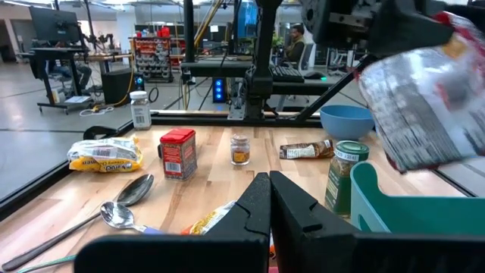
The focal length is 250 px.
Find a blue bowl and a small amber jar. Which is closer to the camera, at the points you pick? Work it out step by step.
Blue bowl: at (345, 120), depth ≈ 61.3 cm
Small amber jar: at (239, 140), depth ≈ 50.6 cm
Depths: 50.6 < 61.3
Answer: small amber jar
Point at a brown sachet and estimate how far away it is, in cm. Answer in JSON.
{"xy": [317, 150], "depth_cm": 55.1}
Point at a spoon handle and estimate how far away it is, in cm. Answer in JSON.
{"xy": [24, 258], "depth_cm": 28.7}
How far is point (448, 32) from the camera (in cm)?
20.7
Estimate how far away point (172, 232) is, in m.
0.33
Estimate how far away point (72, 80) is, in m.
4.35
